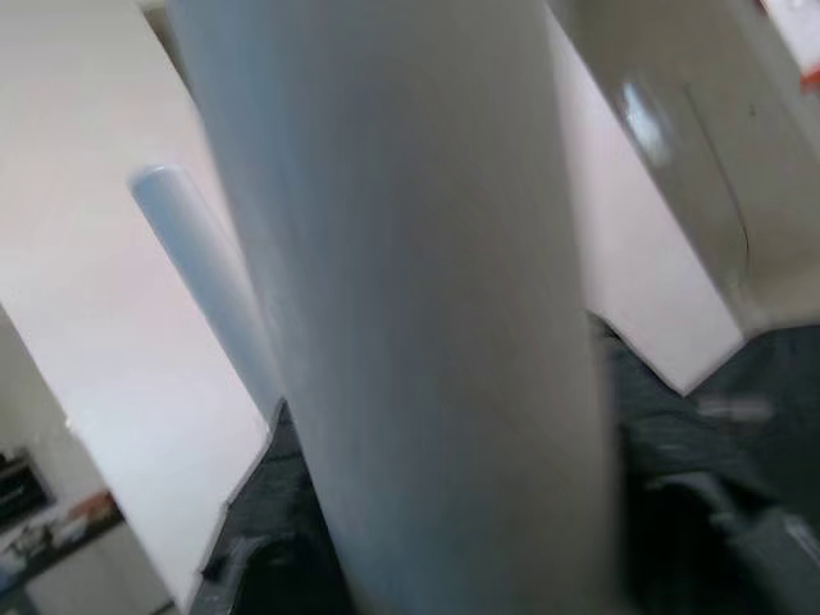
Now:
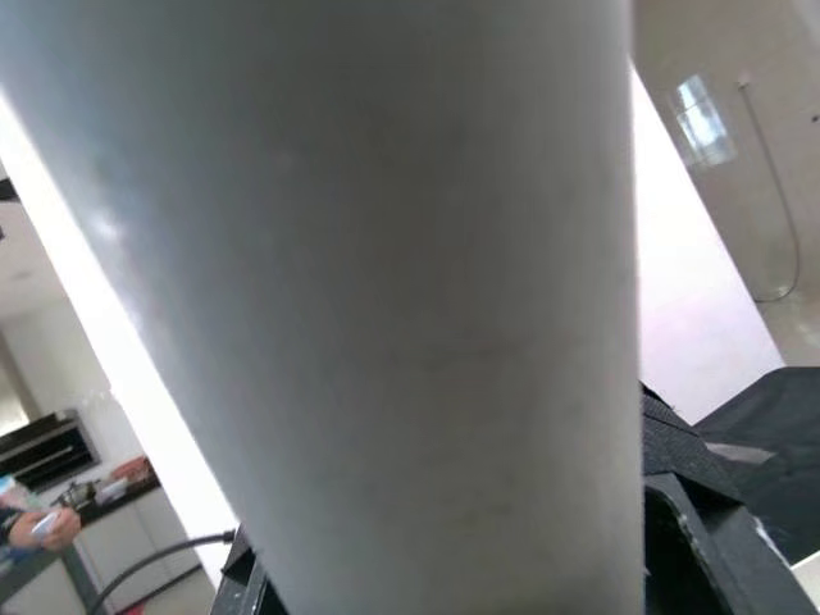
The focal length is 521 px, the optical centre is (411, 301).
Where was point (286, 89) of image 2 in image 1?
out of view
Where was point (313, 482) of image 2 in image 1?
out of view
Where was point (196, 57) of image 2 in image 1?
out of view
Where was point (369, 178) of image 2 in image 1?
out of view
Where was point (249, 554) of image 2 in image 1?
on the gripper
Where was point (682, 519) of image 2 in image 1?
moved
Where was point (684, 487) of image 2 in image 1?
on the gripper
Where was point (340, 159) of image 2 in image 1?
out of view
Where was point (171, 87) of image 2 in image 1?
out of view
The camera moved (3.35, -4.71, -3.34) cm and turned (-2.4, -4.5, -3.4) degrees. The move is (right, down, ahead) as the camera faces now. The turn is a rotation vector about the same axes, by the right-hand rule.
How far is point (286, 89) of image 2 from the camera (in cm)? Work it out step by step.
Match in image 1: out of view, so can't triangulate
Estimated depth: about 3.7 cm
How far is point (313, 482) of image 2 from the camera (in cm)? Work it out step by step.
Match in image 1: out of view, so can't triangulate
Estimated depth: about 5.2 cm
